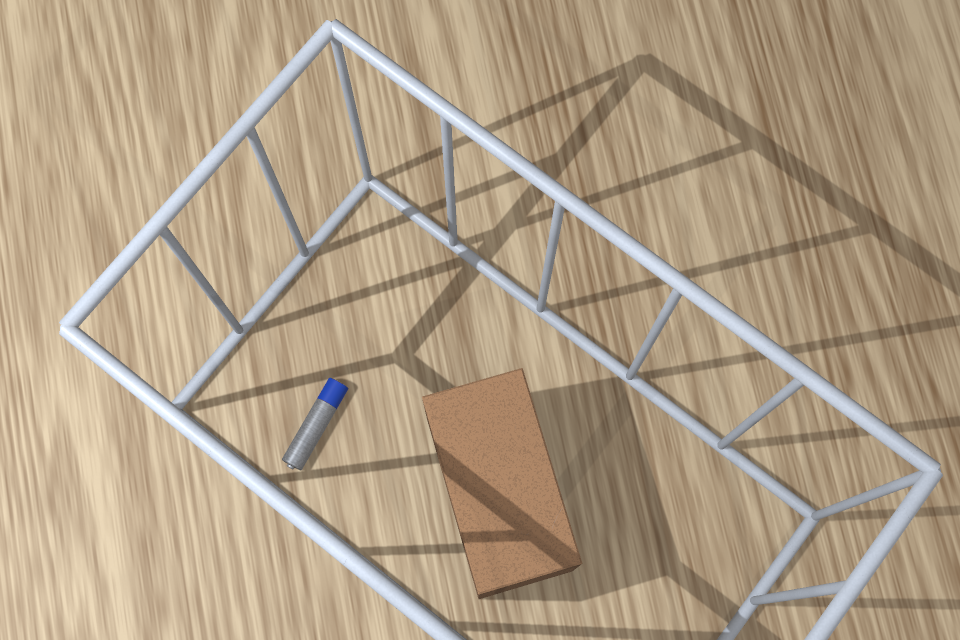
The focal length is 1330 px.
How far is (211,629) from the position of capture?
1.970 ft

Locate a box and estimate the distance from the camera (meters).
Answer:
[501,483], 0.553 meters

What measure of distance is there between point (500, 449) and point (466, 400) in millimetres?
25

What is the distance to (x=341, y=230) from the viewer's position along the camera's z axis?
2.115 ft

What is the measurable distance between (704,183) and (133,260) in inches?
11.82

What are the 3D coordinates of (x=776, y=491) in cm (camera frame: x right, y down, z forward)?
(13.5, 7.8, 60.9)

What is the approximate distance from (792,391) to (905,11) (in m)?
0.29

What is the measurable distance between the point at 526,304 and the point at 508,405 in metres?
0.08

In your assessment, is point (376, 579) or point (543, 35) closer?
point (376, 579)

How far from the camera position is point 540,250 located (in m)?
0.64

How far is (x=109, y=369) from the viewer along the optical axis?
453 mm

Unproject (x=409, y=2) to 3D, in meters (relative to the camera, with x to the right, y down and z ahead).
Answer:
(-0.036, -0.160, 0.673)

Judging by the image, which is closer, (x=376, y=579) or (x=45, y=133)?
(x=376, y=579)

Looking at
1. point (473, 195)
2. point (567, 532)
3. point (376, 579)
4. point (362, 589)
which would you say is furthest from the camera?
point (473, 195)

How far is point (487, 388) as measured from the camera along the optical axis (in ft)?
1.84

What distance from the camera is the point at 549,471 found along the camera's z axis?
554mm

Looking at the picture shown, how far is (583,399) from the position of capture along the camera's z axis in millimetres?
625

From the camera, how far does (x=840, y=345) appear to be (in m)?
0.63
